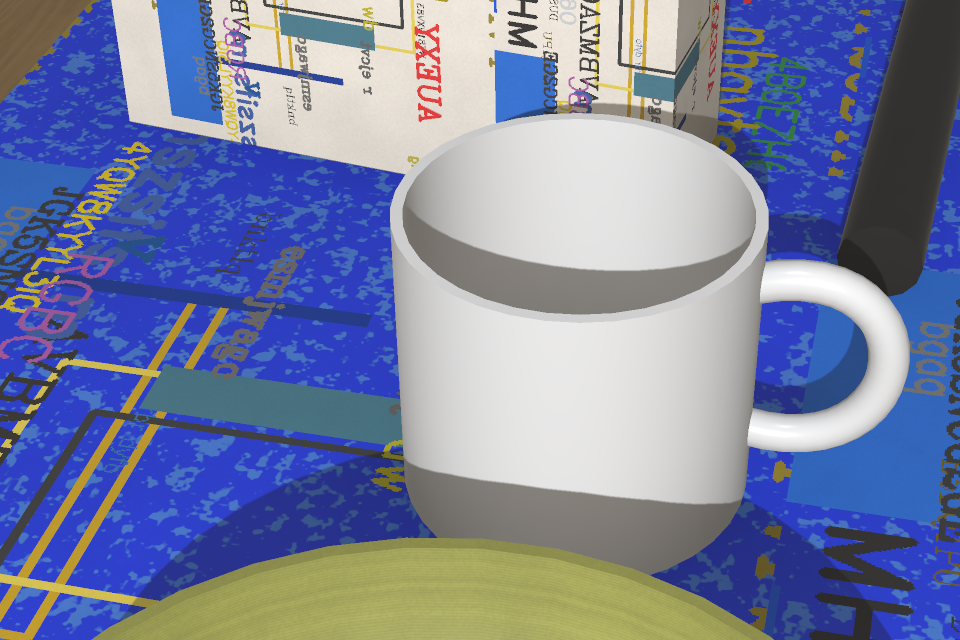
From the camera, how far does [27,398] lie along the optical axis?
20.59 inches

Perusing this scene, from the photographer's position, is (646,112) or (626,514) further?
(646,112)

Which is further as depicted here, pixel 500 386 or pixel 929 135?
pixel 929 135

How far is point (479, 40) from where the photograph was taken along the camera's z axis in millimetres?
571

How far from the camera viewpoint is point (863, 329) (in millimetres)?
447

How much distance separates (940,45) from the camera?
624mm

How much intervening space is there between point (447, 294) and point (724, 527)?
4.13 inches

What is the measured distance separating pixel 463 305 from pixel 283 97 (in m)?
0.212

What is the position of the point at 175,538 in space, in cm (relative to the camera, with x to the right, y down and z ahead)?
(-7.8, 5.6, 47.6)

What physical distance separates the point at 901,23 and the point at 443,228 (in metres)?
0.245

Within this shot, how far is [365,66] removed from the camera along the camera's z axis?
1.944ft

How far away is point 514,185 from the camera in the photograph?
1.609ft

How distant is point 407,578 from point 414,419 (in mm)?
79

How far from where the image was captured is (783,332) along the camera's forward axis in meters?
0.541

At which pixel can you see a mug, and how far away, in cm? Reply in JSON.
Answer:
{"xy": [609, 389], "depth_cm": 42.3}

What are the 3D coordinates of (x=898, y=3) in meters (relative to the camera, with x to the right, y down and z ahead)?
(0.157, -0.119, 0.702)

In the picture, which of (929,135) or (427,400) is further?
(929,135)

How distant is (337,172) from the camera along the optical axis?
61.5 centimetres
